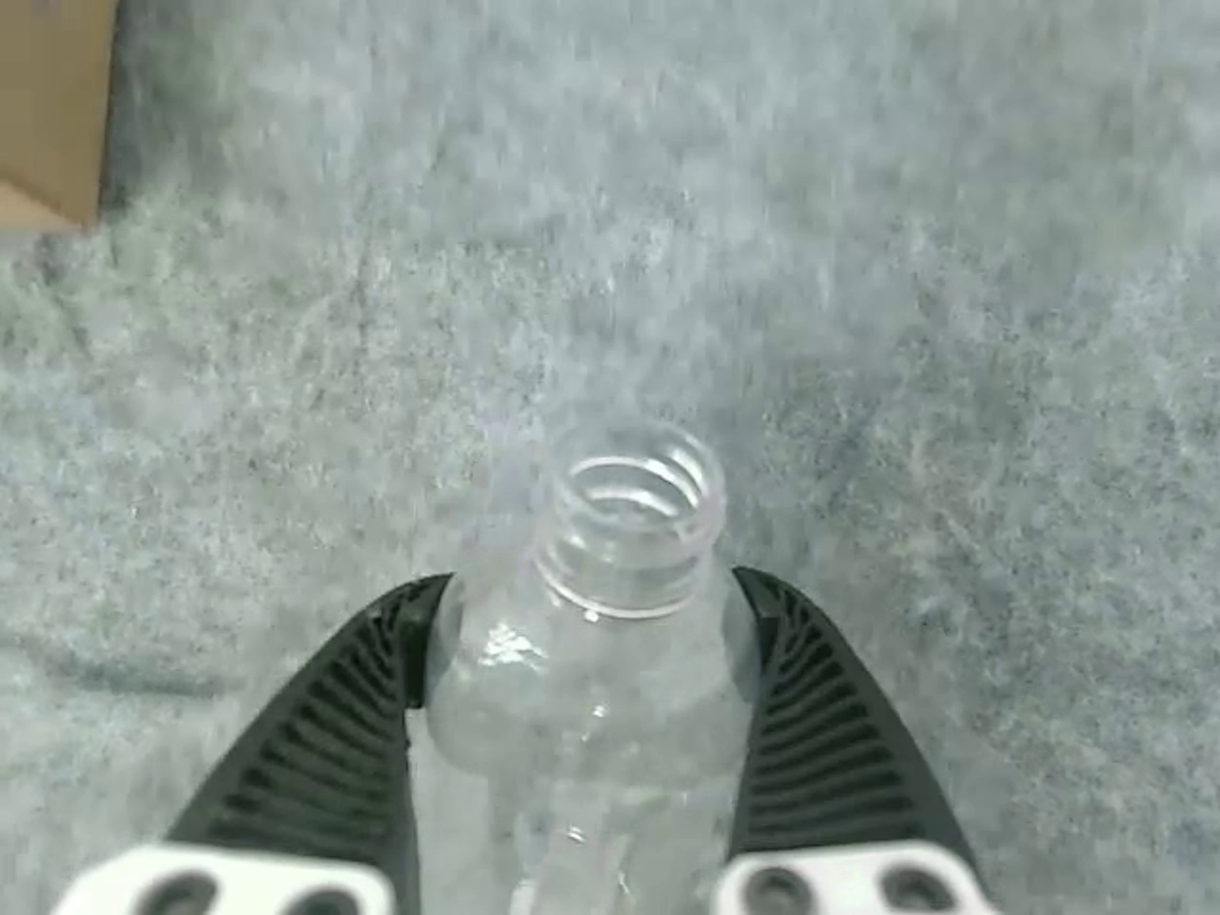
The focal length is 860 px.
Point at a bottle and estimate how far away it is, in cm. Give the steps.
Position in the image: (595, 647)
Endpoints: (429, 667), (757, 667)
Span in the image = 757 - 429 = 328 px
Real span ~ 4.5 cm
Distance = focal length * real span / span in the image = 860 * 4.5 / 328 = 11.8 cm
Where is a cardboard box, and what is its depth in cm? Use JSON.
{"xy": [58, 42], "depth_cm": 16.0}
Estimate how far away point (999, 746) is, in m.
0.17
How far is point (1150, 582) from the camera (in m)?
0.17
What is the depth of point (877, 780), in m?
0.09
